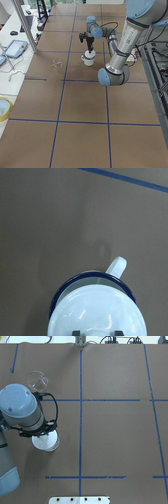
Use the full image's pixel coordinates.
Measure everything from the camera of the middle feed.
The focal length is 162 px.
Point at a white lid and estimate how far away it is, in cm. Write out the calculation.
Location: (96, 311)
Edge pixels: (53, 310), (138, 310)
Apparent span = 138 - 53 = 85 px
Physical span ≈ 8.4 cm
Distance from the camera = focal length · physical span / apparent span = 162 · 8.4 / 85 = 16.0 cm
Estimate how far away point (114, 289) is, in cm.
16.3
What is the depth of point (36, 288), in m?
0.303
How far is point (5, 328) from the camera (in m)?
0.303
